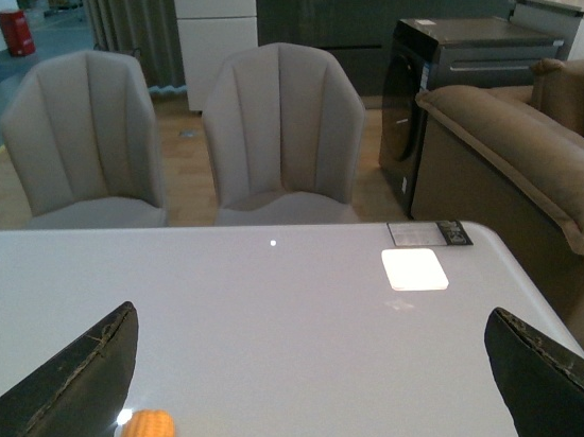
the point at column 568, row 435 z distance from camera: 76 mm
camera range to the point at column 297, row 405: 469 mm
the point at column 568, row 435 to the point at column 367, row 421 straight line: 422 mm
Distance (the point at column 299, row 373, the point at column 567, row 392): 460 mm
Euclidean distance the point at column 297, row 405 to the point at column 92, row 68: 1087 mm
the point at column 367, row 421 depth value: 456 mm
